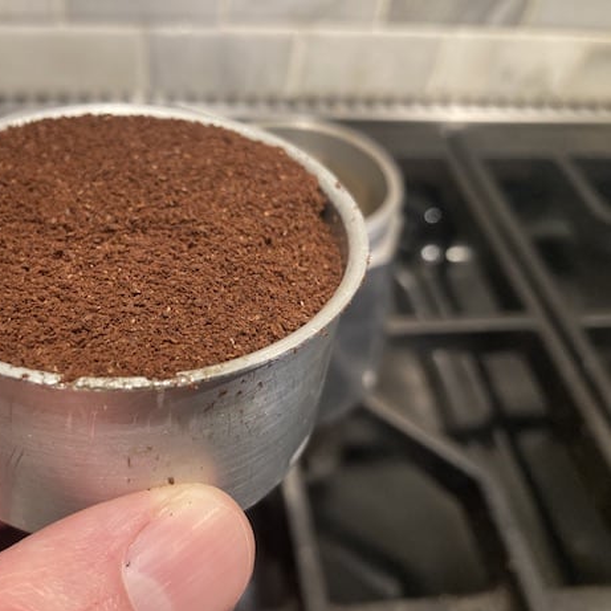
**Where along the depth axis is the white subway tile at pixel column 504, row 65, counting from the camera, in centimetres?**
110.8

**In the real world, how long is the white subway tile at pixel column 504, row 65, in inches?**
5.7

